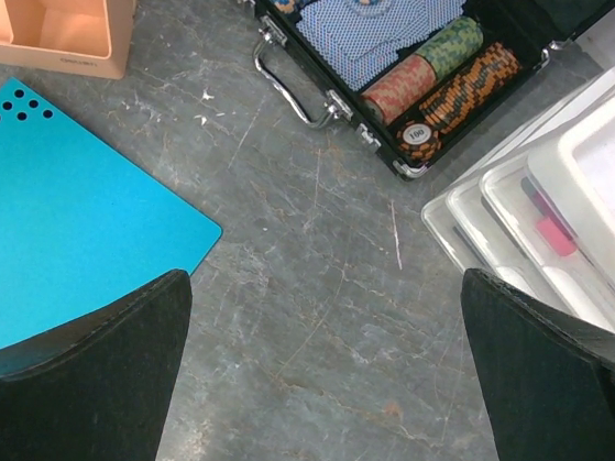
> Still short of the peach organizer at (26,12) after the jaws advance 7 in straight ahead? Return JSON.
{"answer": true}
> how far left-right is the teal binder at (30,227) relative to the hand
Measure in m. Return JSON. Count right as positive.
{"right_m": -0.264}
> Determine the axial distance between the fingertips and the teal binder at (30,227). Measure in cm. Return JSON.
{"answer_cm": 17.9}
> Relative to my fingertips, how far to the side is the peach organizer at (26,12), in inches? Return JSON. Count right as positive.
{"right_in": -10.7}
